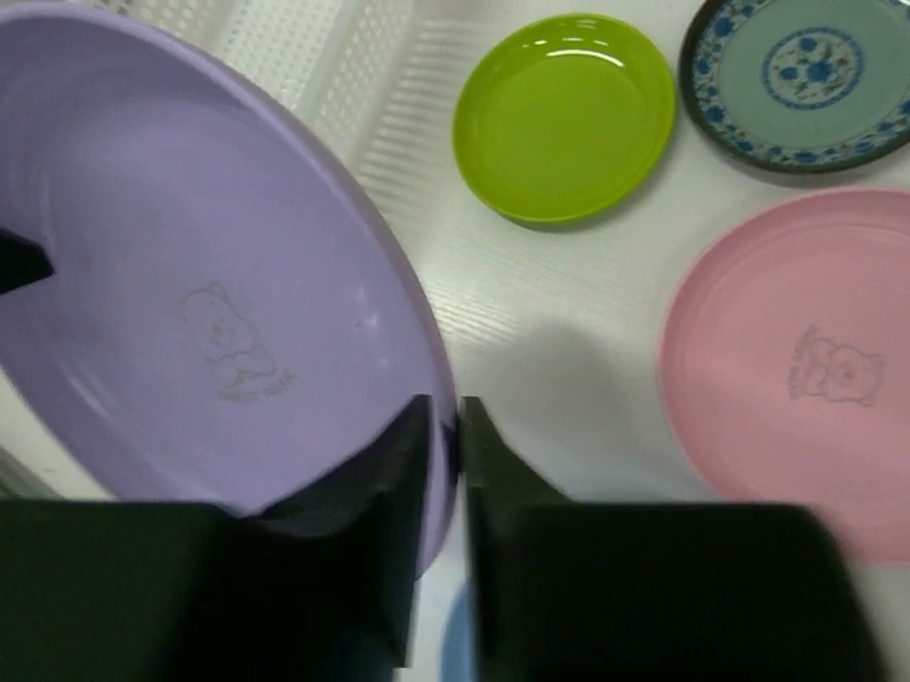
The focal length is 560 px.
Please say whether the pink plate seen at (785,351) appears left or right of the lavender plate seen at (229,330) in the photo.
Right
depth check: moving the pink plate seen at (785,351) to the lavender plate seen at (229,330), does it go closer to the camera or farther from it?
Closer
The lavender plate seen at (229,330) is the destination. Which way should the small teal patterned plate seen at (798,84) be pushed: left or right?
Left
